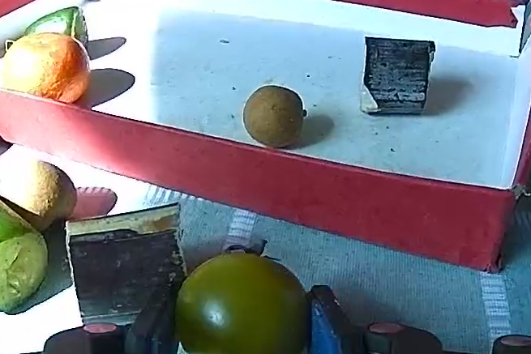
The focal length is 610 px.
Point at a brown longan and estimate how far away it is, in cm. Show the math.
Position in the image: (274, 116)
Endpoints: (243, 107), (303, 125)
Span in the image = sqrt((303 - 243)^2 + (125 - 107)^2) = 63 px
True span ≈ 2.6 cm
Depth = focal length * true span / span in the image = 610 * 2.6 / 63 = 25.2 cm
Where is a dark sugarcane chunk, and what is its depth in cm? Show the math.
Position in the image: (398, 75)
Endpoints: (395, 114), (400, 38)
Span in the image = sqrt((400 - 395)^2 + (114 - 38)^2) = 76 px
True span ≈ 3.5 cm
Depth = focal length * true span / span in the image = 610 * 3.5 / 76 = 28.1 cm
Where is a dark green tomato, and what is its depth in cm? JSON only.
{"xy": [241, 318], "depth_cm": 12.5}
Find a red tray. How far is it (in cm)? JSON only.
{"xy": [264, 175], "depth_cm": 20.8}
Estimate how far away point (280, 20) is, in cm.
37.8
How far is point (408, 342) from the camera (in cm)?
8.8
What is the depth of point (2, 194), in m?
0.210
